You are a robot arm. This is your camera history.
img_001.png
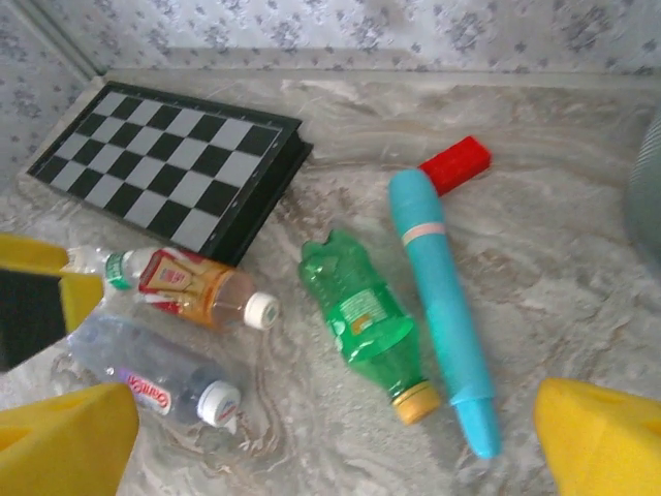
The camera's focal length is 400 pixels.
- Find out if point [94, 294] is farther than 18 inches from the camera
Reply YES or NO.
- NO
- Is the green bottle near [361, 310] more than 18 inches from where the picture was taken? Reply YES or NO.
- NO
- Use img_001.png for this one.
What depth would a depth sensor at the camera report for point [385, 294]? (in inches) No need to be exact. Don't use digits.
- twelve inches
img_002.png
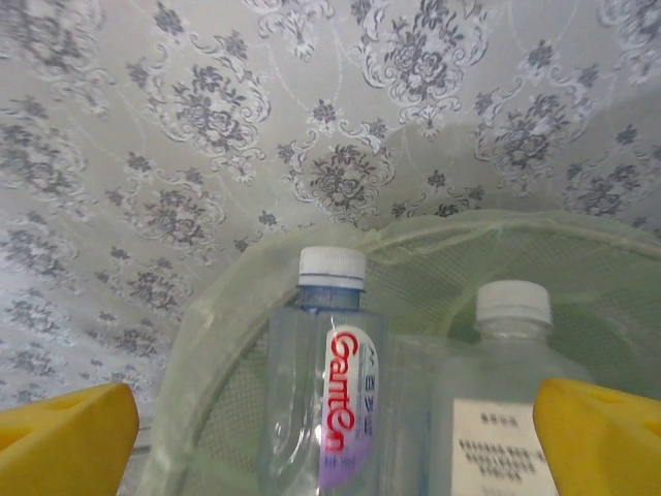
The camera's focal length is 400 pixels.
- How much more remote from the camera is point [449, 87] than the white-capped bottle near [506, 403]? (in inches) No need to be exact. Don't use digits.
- three inches
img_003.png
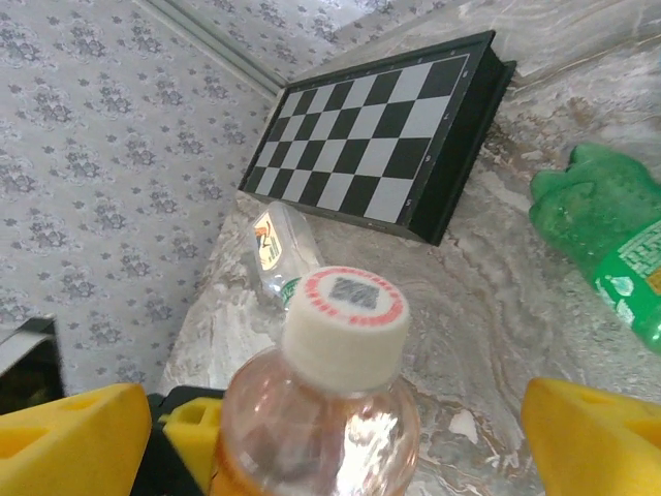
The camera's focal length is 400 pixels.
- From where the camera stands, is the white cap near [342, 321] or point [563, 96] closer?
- the white cap near [342, 321]
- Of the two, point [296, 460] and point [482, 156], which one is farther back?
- point [482, 156]
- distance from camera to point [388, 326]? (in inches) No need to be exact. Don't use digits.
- three inches
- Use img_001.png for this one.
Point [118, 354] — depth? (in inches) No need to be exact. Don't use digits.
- fourteen inches
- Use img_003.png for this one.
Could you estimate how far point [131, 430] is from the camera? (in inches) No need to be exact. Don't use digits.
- three inches
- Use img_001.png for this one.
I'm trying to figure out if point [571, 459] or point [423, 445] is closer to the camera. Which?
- point [571, 459]
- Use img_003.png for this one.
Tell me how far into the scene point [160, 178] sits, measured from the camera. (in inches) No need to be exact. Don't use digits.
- twenty-seven inches
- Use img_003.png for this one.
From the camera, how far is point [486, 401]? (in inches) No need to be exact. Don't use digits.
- ten inches
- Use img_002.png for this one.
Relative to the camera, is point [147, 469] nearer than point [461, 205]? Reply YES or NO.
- YES
